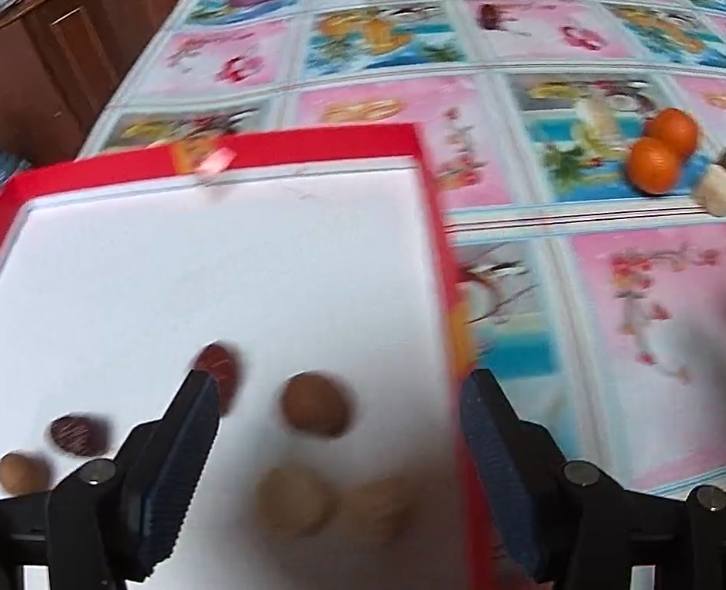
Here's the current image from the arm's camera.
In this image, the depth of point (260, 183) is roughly 25.3 centimeters.
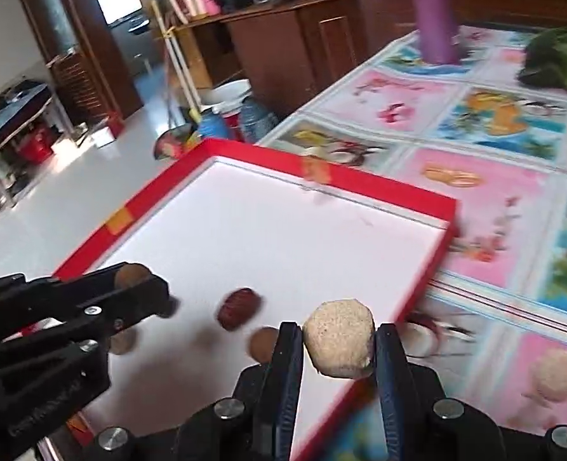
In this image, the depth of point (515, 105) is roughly 35.0 centimeters.
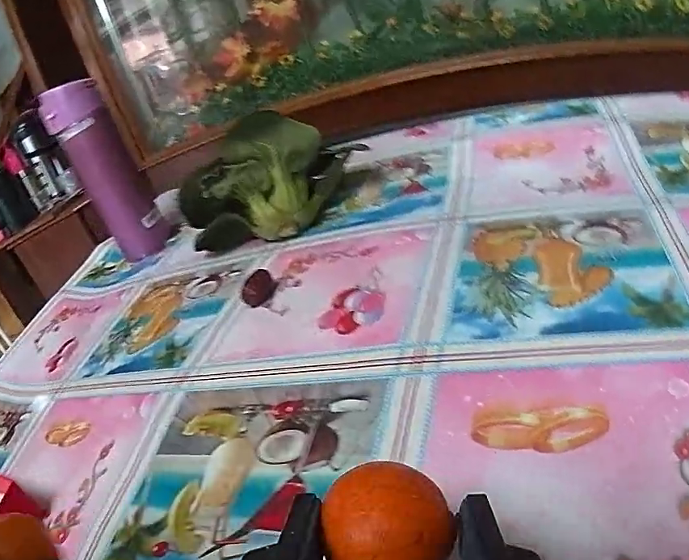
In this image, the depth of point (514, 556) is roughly 8.2 centimeters.
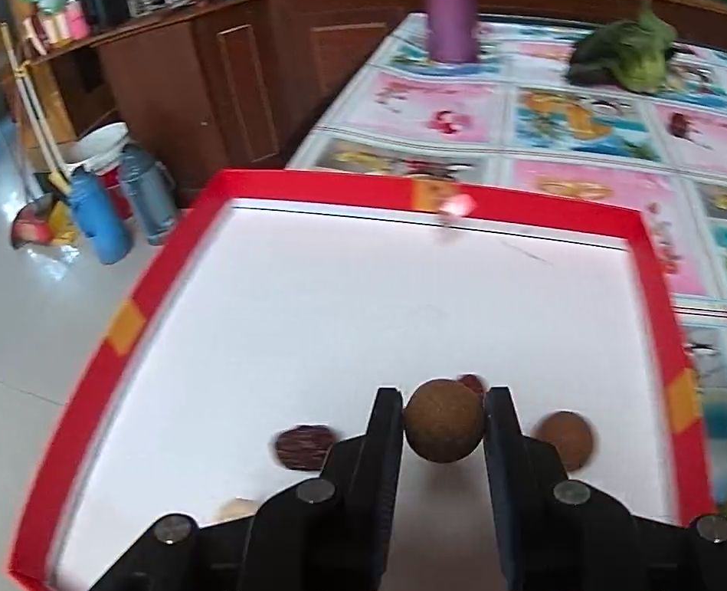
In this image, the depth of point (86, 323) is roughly 137.9 centimeters.
